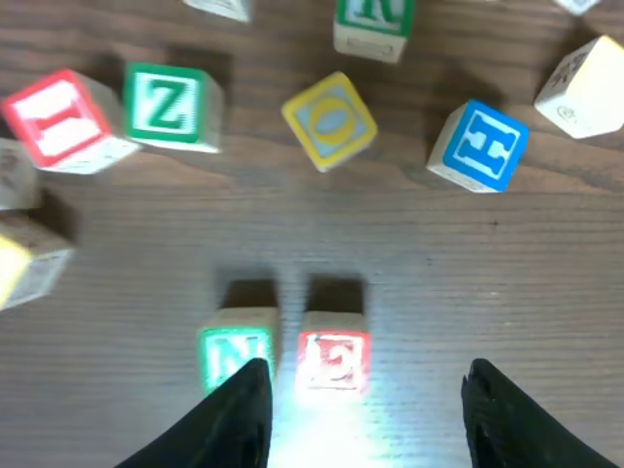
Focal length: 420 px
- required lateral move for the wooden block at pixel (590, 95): right
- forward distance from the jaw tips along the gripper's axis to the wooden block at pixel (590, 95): 11.8 cm
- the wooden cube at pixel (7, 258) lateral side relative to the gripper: left
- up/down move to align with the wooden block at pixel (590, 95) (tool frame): 4.7 cm up
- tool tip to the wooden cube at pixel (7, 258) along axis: 7.4 cm
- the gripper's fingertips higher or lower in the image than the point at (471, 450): higher
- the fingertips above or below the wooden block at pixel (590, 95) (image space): below
